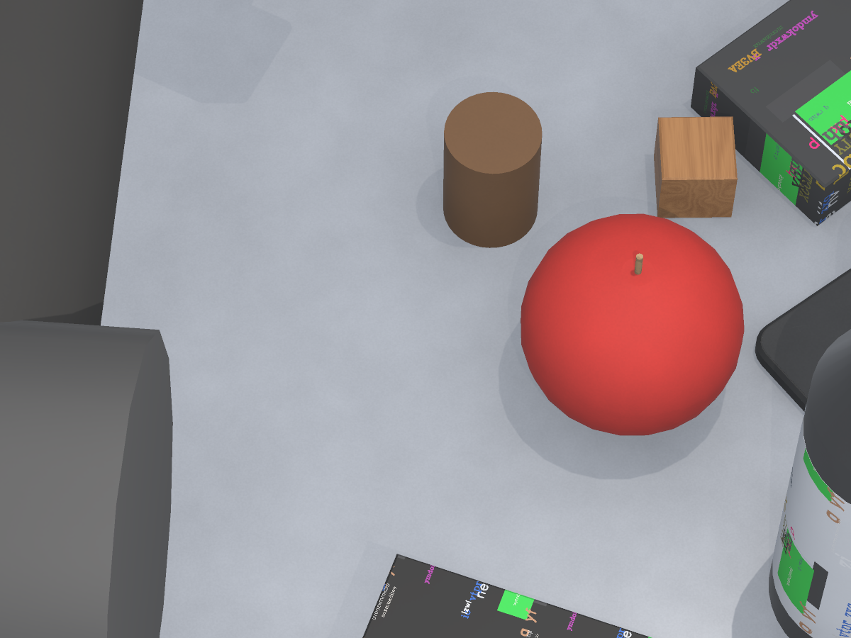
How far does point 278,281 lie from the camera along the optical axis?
3.946 ft

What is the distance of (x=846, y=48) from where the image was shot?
1222 mm

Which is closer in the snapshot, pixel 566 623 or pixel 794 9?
pixel 566 623

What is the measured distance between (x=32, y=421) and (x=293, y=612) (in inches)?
19.49

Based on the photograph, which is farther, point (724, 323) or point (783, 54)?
point (783, 54)

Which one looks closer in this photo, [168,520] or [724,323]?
[168,520]

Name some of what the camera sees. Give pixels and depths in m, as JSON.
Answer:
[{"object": "cube", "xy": [695, 166], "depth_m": 1.195}]

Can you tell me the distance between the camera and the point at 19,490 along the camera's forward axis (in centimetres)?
63.9

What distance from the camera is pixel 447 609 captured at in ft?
3.461

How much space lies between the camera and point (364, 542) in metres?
1.148

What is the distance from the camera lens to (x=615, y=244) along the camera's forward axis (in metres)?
1.126

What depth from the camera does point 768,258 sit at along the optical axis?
3.964 ft

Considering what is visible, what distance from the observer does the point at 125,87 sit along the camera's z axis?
76.4 centimetres

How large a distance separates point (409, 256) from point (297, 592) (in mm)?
147

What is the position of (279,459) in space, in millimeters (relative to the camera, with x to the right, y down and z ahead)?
(-54, 51, 1165)

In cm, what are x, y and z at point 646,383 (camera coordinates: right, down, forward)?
(7.8, 2.3, 111.6)

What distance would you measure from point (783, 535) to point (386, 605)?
14.2 centimetres

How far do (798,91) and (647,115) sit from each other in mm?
63
